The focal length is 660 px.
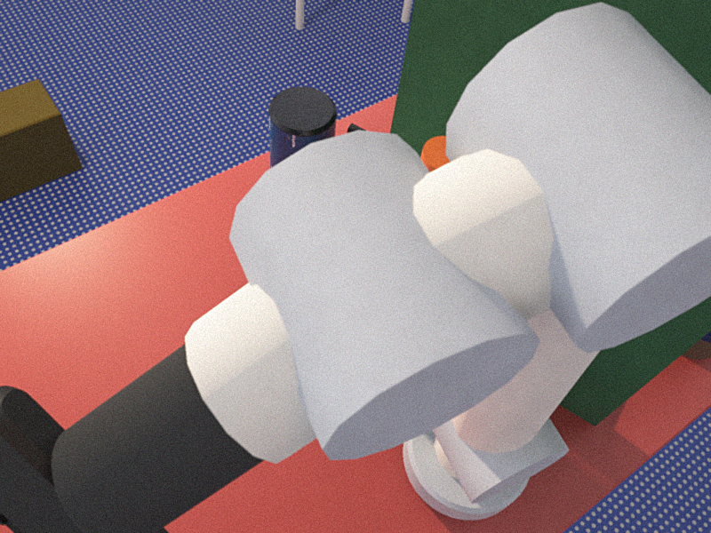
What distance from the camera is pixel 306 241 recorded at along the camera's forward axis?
0.773ft

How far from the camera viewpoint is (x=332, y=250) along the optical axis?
0.758 ft

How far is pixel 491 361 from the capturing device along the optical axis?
237 mm

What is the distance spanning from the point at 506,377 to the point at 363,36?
86.65 inches

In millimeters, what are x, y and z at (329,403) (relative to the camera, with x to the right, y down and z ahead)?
(-9, 46, 221)

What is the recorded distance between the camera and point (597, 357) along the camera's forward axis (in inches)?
23.08

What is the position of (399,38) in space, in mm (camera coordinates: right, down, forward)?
(153, -794, 2312)

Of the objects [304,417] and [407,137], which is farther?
[407,137]

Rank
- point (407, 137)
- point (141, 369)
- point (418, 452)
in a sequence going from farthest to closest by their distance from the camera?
point (141, 369), point (418, 452), point (407, 137)

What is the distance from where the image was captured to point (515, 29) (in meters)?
0.40

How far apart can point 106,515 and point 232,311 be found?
96 mm

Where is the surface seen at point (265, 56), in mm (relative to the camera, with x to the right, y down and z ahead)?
(-300, -698, 2205)

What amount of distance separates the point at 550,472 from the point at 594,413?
72mm

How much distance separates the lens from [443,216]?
0.23 meters

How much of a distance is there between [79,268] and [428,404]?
569mm

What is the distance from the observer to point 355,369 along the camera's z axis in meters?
0.21

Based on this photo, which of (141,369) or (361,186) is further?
(141,369)

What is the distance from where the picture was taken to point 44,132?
1.72 metres

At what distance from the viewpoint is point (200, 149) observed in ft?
6.46

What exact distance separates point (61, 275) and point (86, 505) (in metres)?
0.50

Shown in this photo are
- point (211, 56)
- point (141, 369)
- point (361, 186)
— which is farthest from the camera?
point (211, 56)

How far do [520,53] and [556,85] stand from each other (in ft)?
0.06
